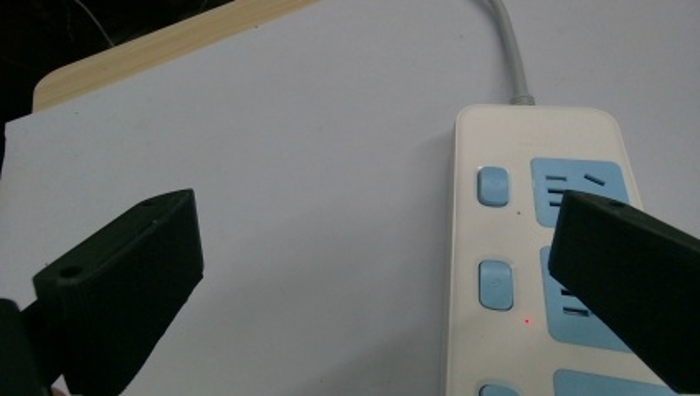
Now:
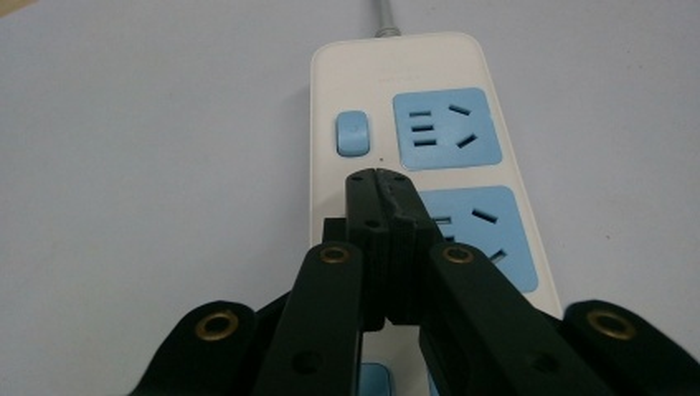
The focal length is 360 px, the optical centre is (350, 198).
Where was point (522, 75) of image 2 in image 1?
[651, 152]
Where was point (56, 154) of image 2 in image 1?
[228, 162]
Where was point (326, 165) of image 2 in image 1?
[468, 211]
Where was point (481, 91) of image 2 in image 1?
[617, 166]
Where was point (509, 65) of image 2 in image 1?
[638, 141]
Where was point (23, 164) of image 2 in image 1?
[203, 166]
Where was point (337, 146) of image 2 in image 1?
[479, 195]
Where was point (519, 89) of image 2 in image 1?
[647, 166]
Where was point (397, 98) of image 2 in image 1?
[535, 161]
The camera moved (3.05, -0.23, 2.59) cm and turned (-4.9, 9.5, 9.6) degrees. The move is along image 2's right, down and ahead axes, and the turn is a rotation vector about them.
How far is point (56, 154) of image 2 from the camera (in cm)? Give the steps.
Match in image 1: (228, 162)
Lens distortion: small
Corrected for the turn = (228, 162) rotated by (4.9, -9.5, -9.6) degrees = (148, 155)
Parallax in x = 148 − 56 = 92 px
Pixels from centre = 148 − 350 = -202 px
Depth = (focal length × move right − pixels from centre × move ahead) / parallax = (360 × 3.05 − (-202) × 2.59) / 92 = (1098 − (-523.18)) / 92 = 1621.18 / 92 = 17.6 cm
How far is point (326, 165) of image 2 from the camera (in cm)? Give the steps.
Match in image 1: (468, 211)
Lens distortion: small
Corrected for the turn = (468, 211) rotated by (4.9, -9.5, -9.6) degrees = (403, 166)
Parallax in x = 403 − 326 = 77 px
Pixels from centre = 403 − 350 = 53 px
Depth = (focal length × move right − pixels from centre × move ahead) / parallax = (360 × 3.05 − 53 × 2.59) / 77 = (1098 − 137.27) / 77 = 960.73 / 77 = 12.5 cm
